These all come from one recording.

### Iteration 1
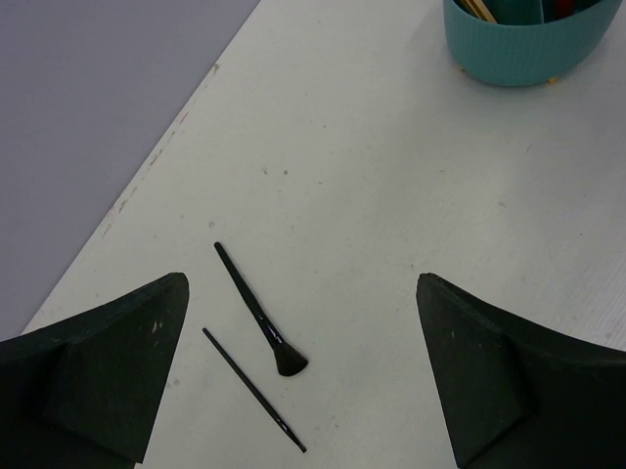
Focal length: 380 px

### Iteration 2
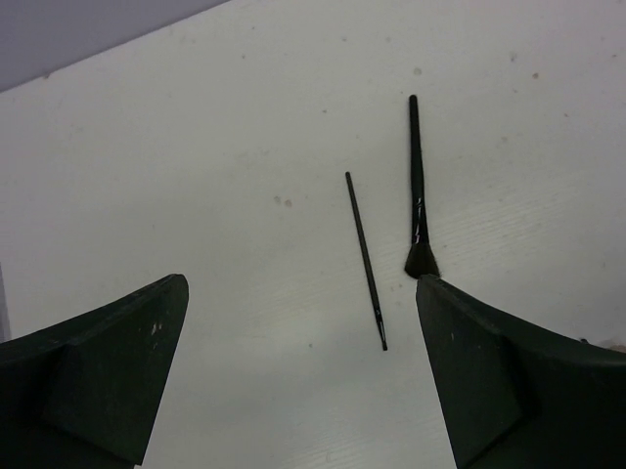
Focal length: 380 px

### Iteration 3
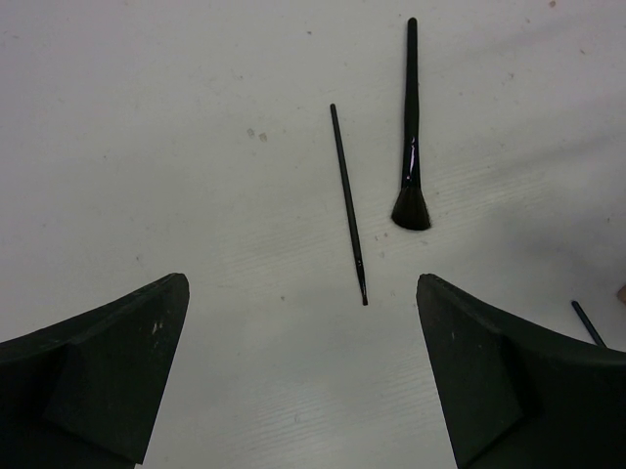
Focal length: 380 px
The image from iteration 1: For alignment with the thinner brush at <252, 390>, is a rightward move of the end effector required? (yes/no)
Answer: no
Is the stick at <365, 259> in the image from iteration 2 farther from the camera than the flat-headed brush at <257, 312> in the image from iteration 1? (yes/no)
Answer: no
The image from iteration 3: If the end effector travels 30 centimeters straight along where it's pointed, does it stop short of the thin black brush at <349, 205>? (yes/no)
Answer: no
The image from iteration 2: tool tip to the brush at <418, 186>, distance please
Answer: roughly 22.5 centimeters
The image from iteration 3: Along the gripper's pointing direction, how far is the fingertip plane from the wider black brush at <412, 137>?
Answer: roughly 16.9 centimeters
